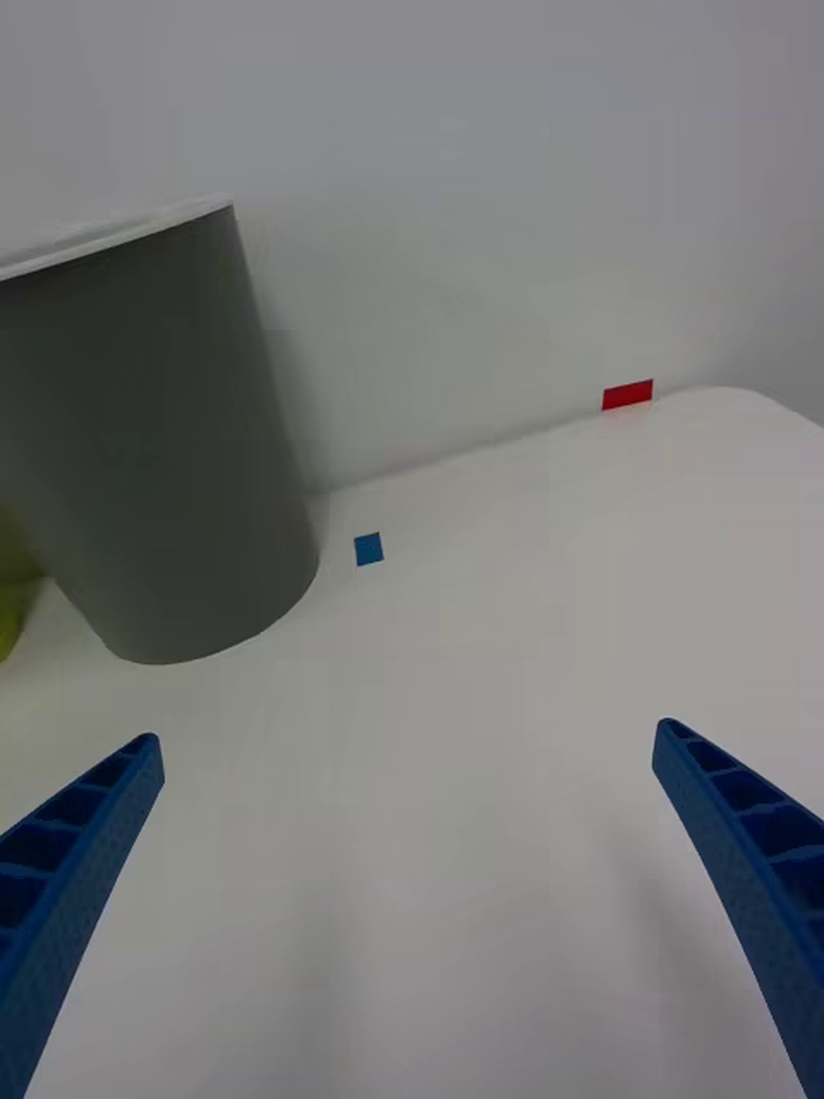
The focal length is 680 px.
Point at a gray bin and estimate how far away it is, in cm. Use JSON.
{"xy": [155, 466], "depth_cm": 33.9}
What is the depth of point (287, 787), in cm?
31.4
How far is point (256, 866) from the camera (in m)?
0.284
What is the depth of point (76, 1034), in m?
0.242
